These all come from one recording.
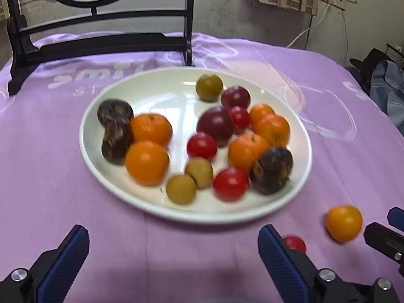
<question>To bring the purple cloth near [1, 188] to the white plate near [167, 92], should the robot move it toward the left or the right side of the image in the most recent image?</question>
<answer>Right</answer>
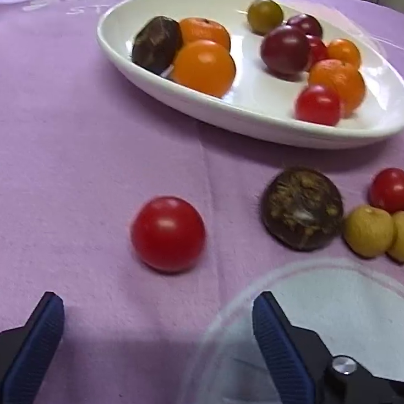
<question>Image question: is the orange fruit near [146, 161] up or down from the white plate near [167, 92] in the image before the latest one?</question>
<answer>Down</answer>
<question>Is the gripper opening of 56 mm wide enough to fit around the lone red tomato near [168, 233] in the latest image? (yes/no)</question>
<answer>Yes</answer>
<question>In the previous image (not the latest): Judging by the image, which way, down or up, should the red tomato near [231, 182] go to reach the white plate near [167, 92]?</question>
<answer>Up</answer>
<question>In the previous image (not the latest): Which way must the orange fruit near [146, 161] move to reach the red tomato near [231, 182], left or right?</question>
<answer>Right</answer>
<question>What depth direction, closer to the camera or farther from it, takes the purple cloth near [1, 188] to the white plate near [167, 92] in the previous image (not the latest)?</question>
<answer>Farther</answer>
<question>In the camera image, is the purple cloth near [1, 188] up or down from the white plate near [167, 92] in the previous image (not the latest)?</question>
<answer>Down</answer>
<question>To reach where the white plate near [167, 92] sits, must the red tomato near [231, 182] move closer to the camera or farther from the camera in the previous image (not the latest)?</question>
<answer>Farther</answer>
